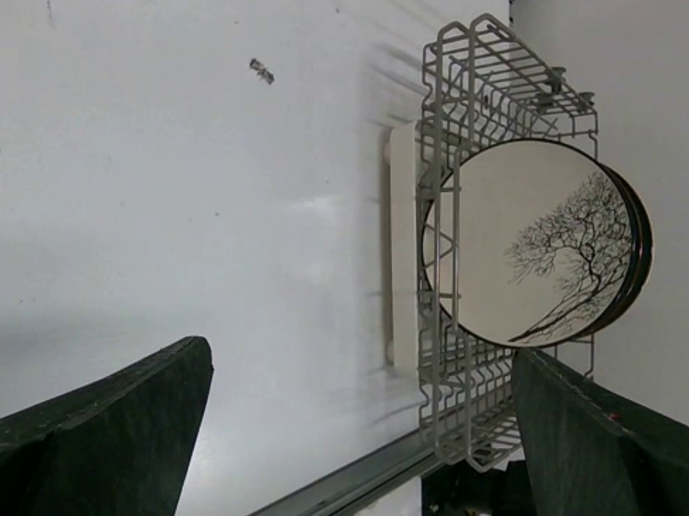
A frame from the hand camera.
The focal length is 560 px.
Checking: how far is point <78, 274> from my camera right now?
a) 559 mm b) 368 mm
b)

Hey, which is nearer the camera, point <219, 51> or point <593, 484>?
a) point <593, 484> b) point <219, 51>
a)

What distance is point <44, 200> from the camera at?
a) 355 mm b) 225 mm
a)

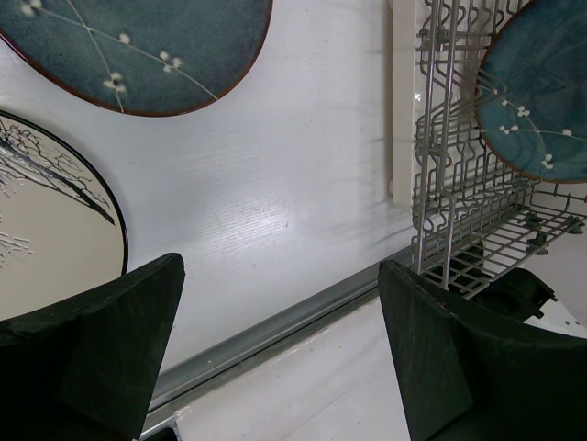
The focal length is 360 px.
Checking: how far is point <557, 218> from my camera right now?
a) 2626 mm b) 1265 mm c) 610 mm
c)

Hey, which is nearer the camera, point <240, 50> or point <338, 30>?
a) point <338, 30> b) point <240, 50>
b)

What distance is point <26, 51> from the camera at?
a) 433 mm b) 122 mm c) 65 mm d) 230 mm
d)

